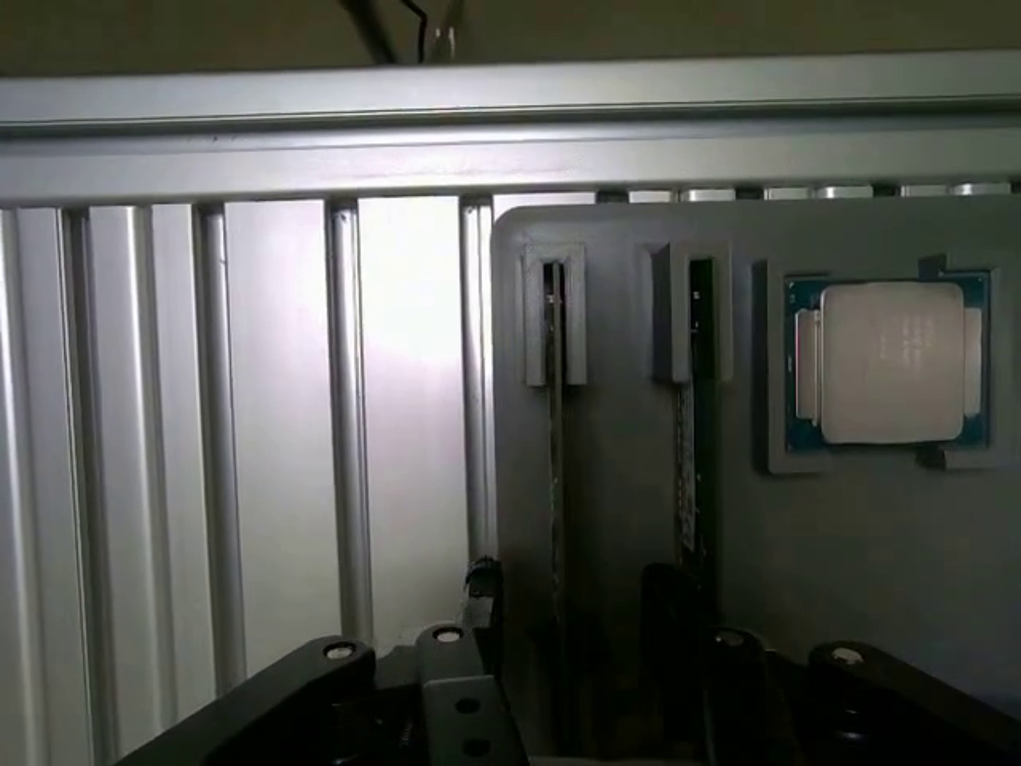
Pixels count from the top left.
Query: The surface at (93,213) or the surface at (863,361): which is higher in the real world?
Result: The surface at (863,361) is higher.
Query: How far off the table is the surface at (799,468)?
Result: It's 2.1 centimetres up.
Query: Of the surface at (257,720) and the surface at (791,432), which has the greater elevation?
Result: The surface at (257,720) is higher.
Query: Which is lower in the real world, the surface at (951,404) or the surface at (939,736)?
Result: It's the surface at (951,404).
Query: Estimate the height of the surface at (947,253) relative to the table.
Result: Its height is 1.9 centimetres.
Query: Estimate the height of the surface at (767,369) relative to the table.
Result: Its height is 2.1 centimetres.
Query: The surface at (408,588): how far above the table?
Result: Its height is 0.0 centimetres.
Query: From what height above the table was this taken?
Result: It's 18.7 centimetres up.
